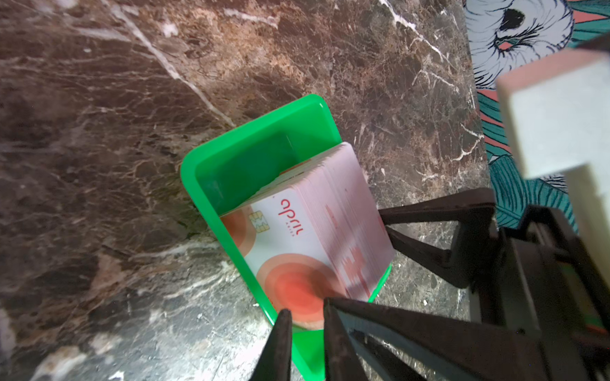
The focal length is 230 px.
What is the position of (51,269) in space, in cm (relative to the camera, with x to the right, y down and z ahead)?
(-10.5, 3.1, 9.7)

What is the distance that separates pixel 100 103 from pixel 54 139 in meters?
0.024

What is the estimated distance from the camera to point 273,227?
11.0 cm

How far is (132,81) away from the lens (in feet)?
0.392

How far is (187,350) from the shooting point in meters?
0.125

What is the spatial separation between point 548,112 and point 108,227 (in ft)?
0.570

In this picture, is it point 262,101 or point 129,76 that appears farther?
point 262,101

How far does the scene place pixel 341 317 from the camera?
0.309 ft

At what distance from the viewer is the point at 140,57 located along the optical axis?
12.2 centimetres

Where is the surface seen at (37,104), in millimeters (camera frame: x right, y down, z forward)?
(-113, -34, 98)

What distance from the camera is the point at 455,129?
14.73 inches

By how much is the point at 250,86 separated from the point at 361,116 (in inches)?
4.65

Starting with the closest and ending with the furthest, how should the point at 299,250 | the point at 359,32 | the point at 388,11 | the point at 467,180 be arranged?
the point at 299,250 < the point at 359,32 < the point at 388,11 < the point at 467,180

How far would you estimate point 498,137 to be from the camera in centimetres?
50.5

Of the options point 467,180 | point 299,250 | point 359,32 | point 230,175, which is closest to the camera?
point 299,250

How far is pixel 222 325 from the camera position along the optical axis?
0.136 m

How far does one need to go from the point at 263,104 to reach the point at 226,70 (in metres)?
0.030

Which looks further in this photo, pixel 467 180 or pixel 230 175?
pixel 467 180

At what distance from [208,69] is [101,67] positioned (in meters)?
0.052

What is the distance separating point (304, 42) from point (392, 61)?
0.137 meters

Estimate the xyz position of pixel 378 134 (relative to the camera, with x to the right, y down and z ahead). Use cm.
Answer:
(7.7, -5.6, 24.6)

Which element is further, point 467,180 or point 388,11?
point 467,180

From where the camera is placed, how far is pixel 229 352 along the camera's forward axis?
137mm
